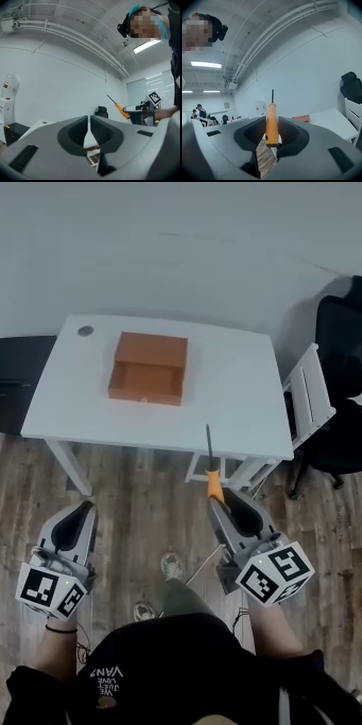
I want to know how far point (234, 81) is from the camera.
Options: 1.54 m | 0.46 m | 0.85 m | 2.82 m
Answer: 2.82 m
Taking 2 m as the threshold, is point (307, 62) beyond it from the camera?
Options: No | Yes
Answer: No
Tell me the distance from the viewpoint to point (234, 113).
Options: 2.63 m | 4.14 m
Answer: 4.14 m
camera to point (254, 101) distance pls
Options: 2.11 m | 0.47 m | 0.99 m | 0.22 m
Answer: 2.11 m
